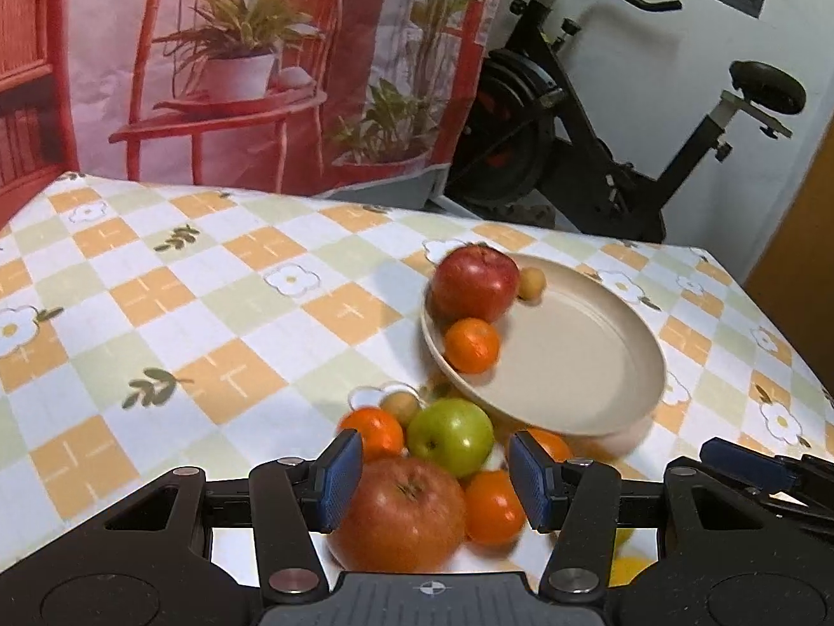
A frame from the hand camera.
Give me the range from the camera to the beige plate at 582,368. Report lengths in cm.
35.2 centimetres.
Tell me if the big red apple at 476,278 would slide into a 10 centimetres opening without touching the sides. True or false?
True.
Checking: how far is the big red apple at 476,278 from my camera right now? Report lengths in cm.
31.7 centimetres.
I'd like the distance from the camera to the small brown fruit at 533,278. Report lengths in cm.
39.2 centimetres.
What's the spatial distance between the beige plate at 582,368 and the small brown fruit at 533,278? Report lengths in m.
0.088 metres.
